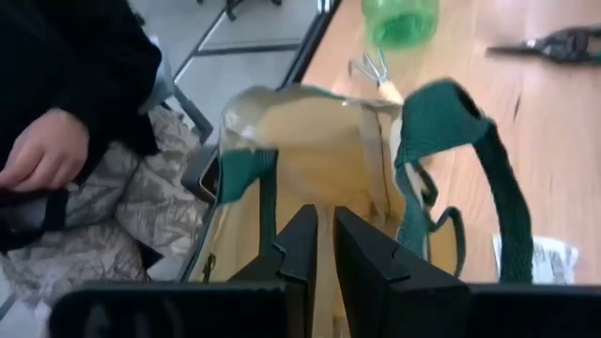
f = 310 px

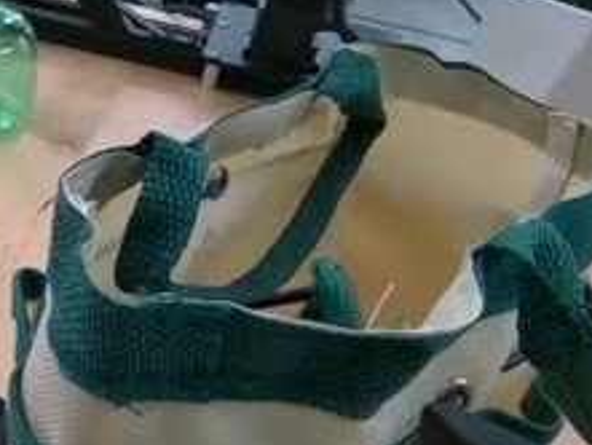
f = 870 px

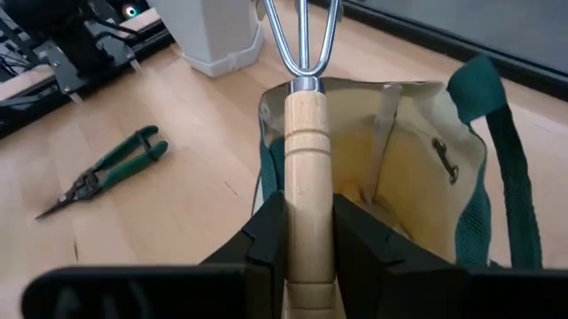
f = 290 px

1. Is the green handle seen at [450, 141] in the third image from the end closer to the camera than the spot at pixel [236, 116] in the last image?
yep
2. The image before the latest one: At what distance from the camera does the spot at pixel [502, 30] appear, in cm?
57.4 centimeters
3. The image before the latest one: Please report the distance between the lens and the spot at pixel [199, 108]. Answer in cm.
65.7 centimeters
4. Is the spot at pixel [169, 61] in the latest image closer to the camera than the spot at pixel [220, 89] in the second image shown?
yep
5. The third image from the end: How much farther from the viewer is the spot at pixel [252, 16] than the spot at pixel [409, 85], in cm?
200.7 centimeters
